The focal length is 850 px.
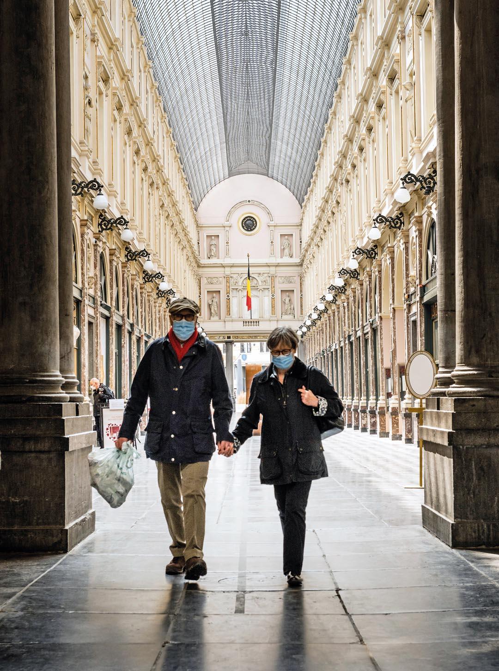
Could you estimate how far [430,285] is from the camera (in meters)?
19.0

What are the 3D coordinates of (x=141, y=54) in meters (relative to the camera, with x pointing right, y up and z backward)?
(-4.26, 11.09, -33.41)

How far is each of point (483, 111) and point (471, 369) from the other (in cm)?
215

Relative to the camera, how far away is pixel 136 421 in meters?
6.01

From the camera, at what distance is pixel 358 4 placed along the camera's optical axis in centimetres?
3036

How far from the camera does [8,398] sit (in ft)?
22.6

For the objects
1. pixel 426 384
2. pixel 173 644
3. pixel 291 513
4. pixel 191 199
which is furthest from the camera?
pixel 191 199

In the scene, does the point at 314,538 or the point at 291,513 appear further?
the point at 314,538

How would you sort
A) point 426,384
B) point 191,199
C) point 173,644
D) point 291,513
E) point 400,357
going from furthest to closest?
point 191,199 → point 400,357 → point 426,384 → point 291,513 → point 173,644

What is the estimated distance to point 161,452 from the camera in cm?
562

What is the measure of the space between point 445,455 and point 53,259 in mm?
3606

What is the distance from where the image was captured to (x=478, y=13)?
7117mm

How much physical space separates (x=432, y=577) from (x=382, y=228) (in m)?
19.0

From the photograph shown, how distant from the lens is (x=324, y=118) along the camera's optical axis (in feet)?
149

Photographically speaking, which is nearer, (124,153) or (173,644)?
(173,644)

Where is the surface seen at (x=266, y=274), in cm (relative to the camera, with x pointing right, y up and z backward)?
(124, 447, -6219)

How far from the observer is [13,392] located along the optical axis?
6.91m

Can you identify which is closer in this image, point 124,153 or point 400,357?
point 400,357

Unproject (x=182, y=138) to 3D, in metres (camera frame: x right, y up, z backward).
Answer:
(-4.07, 11.91, -51.22)

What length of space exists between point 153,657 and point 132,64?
29.3 meters

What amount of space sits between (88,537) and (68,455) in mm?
927

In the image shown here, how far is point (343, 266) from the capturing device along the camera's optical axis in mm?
35594

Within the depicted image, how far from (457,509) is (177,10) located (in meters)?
35.1
